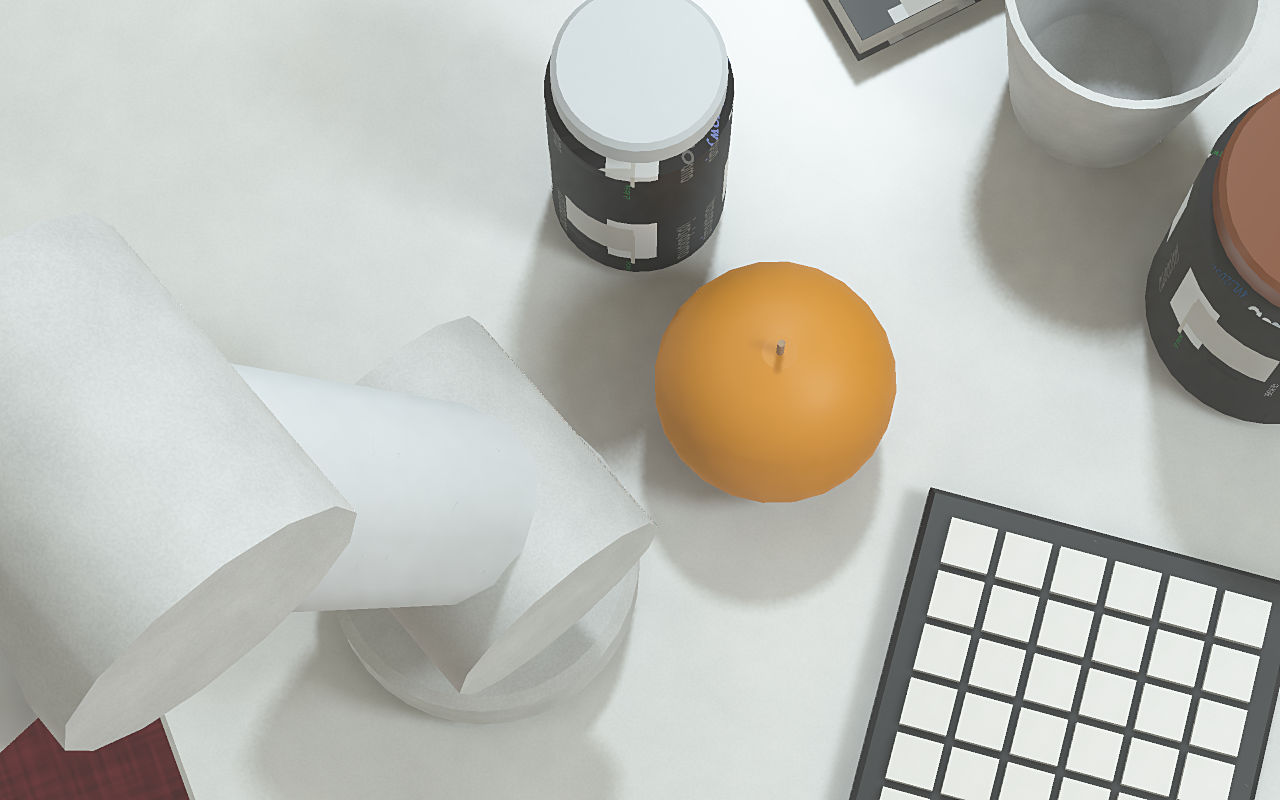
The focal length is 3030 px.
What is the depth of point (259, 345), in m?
1.062
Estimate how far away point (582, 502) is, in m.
0.907
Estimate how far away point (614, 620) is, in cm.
100.3
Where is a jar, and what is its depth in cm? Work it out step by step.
Location: (639, 130)
Edge pixels: (547, 136), (730, 136)
Apparent size = 730 - 547 = 183 px
Physical size ≈ 5.9 cm
Depth = focal length * physical size / apparent size = 3030 * 5.9 / 183 = 97.7 cm
